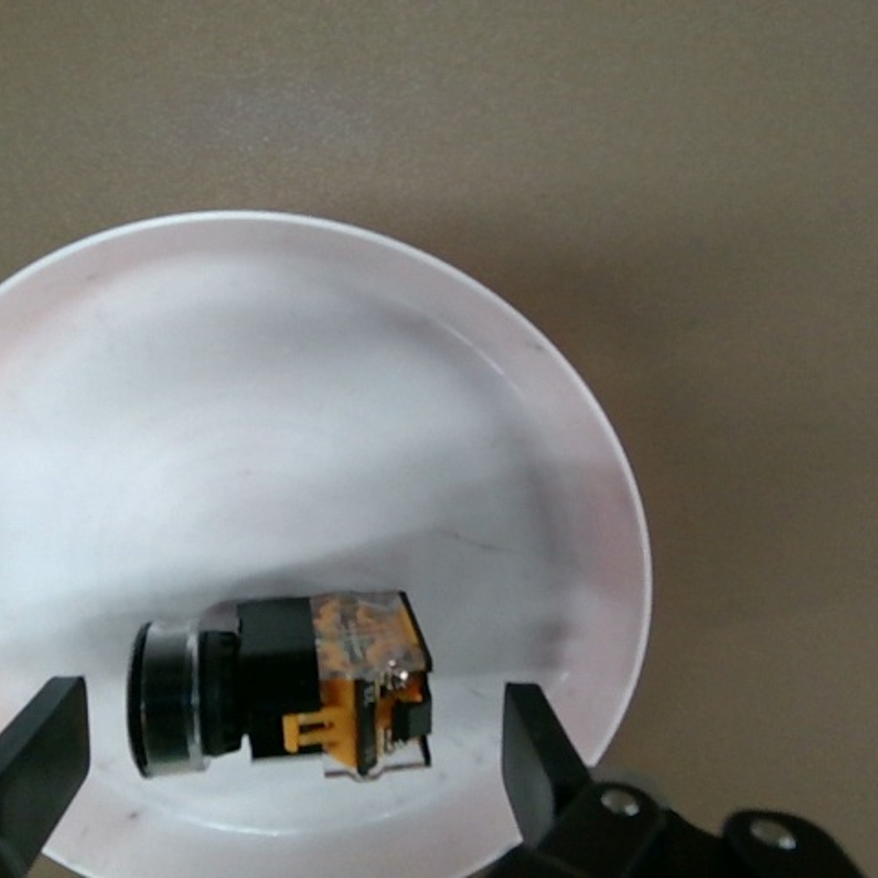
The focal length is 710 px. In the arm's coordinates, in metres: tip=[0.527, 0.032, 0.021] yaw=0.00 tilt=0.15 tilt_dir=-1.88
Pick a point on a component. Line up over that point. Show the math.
Component: pixel (326, 672)
Going straight down, the gripper lands at: (301, 699)
Error right in the image ~ 0.007 m
Error up in the image ~ 0.011 m
Image right, in the arm's axes = (cos(yaw), sin(yaw)) = (cos(0.00), sin(0.00)) = (1.000, 0.000)
Image up, in the arm's axes = (-sin(yaw), cos(yaw)) = (0.000, 1.000)
Move = error right * image right + error up * image up = 0.007 * (1.000, 0.000) + 0.011 * (0.000, 1.000) = (0.007, 0.011) m
Goal = tip + move = (0.527, 0.032) + (0.007, 0.011) = (0.534, 0.043) m
Length of the move = sqrt(0.007**2 + 0.011**2) = 0.013 m
Already lined up (within 0.02 m)? 0.013 < 0.02, so yes
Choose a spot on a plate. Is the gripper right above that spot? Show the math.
Plate: pixel (203, 410)
Going straight down, the gripper lands at: (301, 699)
Error right in the image ~ -0.024 m
Error up in the image ~ 0.063 m
Image right, in the arm's axes = (cos(yaw), sin(yaw)) = (cos(0.00), sin(0.00)) = (1.000, 0.000)
Image up, in the arm's axes = (-sin(yaw), cos(yaw)) = (0.000, 1.000)
Move = error right * image right + error up * image up = -0.024 * (1.000, 0.000) + 0.063 * (0.000, 1.000) = (-0.024, 0.063) m
Goal = tip + move = (0.527, 0.032) + (-0.024, 0.063) = (0.503, 0.095) m
Length of the move = sqrt((-0.024)**2 + 0.063**2) = 0.067 m
Lined up (within 0.02 m)? 0.067 >= 0.02, so no
